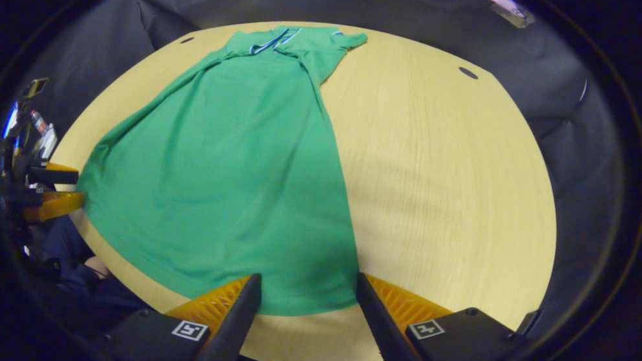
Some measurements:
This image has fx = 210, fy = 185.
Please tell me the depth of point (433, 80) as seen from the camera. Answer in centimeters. 29.6
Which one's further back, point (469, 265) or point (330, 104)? point (330, 104)
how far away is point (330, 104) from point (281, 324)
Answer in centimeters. 26.0
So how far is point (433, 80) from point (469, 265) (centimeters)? 33.7
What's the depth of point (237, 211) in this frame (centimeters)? 16.5
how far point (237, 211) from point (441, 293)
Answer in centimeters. 20.0
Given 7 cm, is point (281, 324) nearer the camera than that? no
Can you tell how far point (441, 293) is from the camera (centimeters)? 13.6
